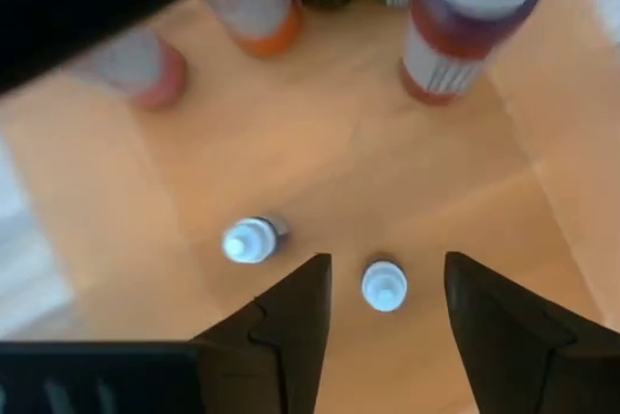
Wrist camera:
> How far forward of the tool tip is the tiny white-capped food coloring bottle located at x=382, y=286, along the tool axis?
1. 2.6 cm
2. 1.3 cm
1. 2.6 cm
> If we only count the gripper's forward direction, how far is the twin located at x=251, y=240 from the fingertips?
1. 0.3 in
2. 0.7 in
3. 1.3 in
3. 1.3 in
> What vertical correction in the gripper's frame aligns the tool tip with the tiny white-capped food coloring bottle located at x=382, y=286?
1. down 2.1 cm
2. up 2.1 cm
1. down 2.1 cm
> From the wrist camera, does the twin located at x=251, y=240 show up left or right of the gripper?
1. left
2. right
1. left
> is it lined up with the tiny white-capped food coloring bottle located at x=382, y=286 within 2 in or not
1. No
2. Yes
2. Yes
